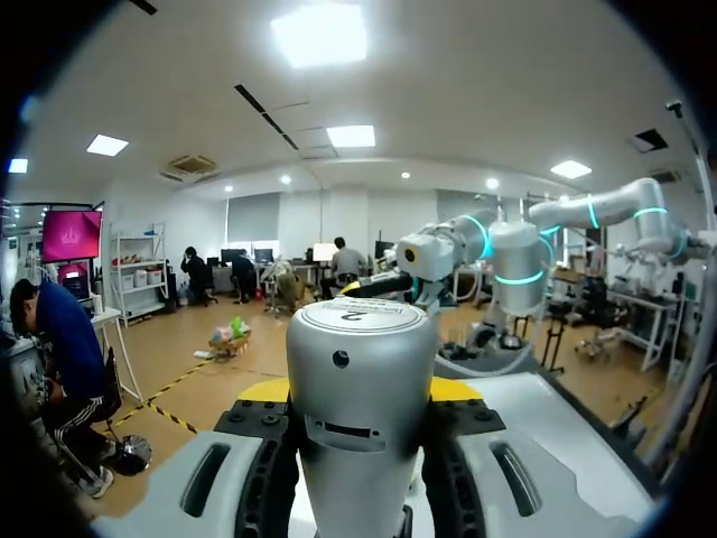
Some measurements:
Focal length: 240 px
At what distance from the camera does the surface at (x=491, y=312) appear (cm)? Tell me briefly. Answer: The surface at (x=491, y=312) is at a depth of 206.7 centimeters.
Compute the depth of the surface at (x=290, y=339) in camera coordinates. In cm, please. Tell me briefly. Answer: The surface at (x=290, y=339) lies at roughly 7.4 centimeters from the camera.
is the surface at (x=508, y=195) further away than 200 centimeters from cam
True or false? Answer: true
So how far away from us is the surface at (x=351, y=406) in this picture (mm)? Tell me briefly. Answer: The distance from the camera to the surface at (x=351, y=406) is 65 millimeters.
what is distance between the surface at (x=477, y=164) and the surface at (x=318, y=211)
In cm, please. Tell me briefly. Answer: The distance of the surface at (x=477, y=164) from the surface at (x=318, y=211) is about 325.9 centimeters.
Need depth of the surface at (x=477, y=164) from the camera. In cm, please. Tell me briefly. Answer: Along the camera's viewing axis, the surface at (x=477, y=164) is 340.5 centimeters out.
